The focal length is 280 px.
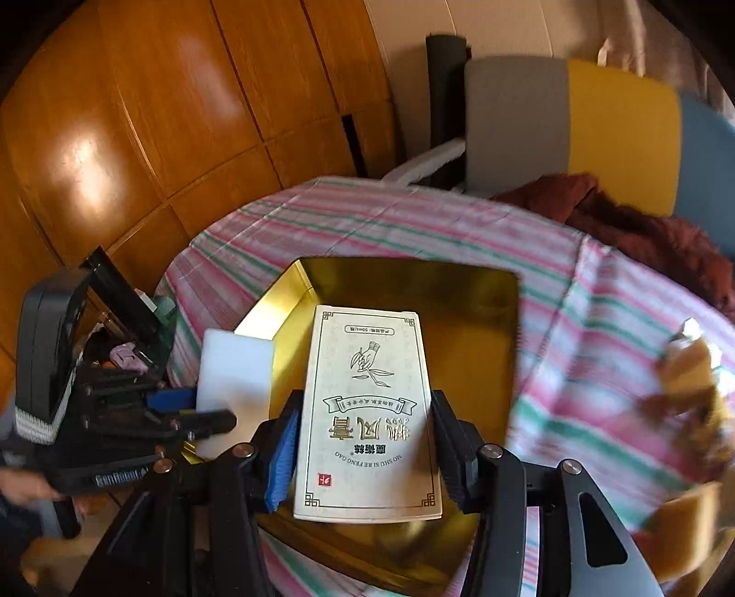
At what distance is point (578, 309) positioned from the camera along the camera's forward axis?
10.02 inches

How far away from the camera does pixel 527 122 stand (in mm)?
609

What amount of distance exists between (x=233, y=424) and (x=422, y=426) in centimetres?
14.0

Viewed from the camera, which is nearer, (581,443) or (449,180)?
(581,443)

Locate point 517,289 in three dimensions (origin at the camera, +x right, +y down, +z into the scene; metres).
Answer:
(0.138, -0.030, 0.229)

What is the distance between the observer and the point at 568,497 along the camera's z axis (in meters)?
0.048

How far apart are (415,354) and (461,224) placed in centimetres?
35.7

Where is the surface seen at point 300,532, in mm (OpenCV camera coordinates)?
(-52, 166, 174)

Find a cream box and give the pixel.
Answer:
[368,413]

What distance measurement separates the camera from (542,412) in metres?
0.200

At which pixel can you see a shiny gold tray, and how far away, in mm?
(460, 294), 292 mm

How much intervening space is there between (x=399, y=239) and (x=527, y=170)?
0.661 m

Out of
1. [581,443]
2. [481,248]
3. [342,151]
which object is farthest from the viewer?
[342,151]

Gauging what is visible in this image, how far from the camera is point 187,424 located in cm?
14.2

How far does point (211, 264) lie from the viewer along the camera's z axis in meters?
0.557

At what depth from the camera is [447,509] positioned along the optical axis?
16.7 centimetres

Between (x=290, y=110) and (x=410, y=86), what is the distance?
0.635 m

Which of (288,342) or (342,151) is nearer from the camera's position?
(288,342)

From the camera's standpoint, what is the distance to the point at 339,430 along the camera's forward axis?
3.85 inches
